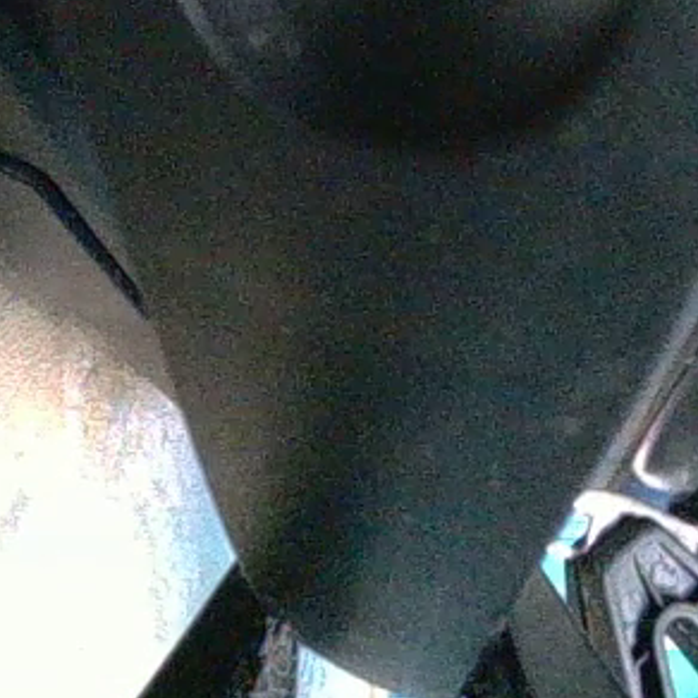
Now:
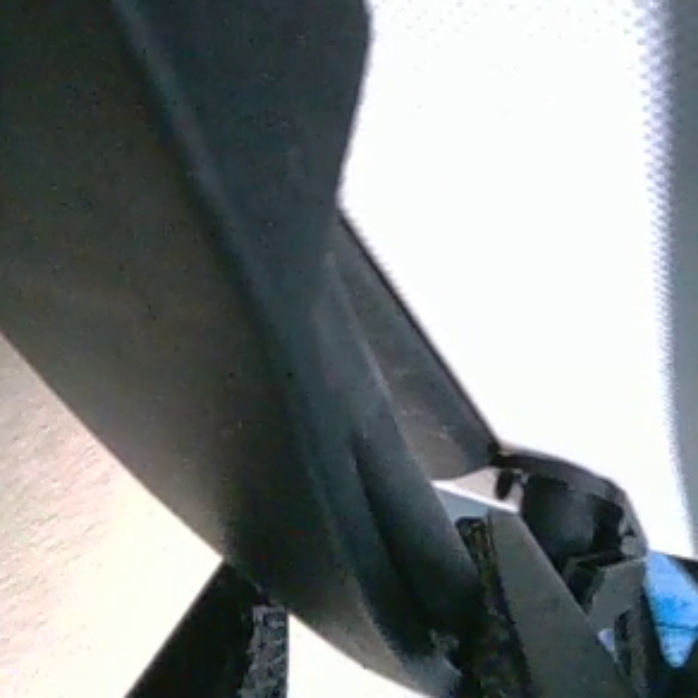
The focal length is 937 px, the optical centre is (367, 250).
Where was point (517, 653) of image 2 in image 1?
on the gripper
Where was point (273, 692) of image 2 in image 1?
on the gripper
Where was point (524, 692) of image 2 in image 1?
on the gripper
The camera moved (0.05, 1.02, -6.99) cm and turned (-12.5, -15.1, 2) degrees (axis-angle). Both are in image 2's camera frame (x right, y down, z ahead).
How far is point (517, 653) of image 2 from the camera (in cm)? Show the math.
In image 1: it moves with the camera, so can't triangulate
Depth by eye ≈ 6.2 cm
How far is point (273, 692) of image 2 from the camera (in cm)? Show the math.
In image 1: it moves with the camera, so can't triangulate
Depth by eye ≈ 6.1 cm
